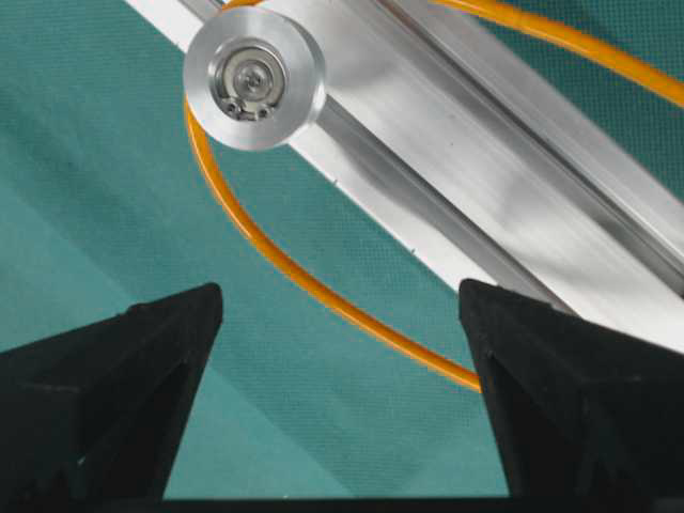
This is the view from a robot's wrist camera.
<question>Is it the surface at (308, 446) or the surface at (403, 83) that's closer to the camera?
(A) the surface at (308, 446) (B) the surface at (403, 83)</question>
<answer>(B)</answer>
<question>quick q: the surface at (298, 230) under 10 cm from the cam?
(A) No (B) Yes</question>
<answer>(A)</answer>
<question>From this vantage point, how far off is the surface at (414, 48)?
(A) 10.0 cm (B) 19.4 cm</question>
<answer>(B)</answer>
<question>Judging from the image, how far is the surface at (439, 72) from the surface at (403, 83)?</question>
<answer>1.1 cm.</answer>
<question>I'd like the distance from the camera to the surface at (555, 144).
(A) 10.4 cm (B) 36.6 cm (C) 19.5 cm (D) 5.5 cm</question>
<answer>(C)</answer>
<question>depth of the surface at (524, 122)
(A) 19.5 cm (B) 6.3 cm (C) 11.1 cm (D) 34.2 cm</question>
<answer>(A)</answer>
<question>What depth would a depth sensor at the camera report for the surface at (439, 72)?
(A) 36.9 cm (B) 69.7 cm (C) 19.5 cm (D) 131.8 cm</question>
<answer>(C)</answer>
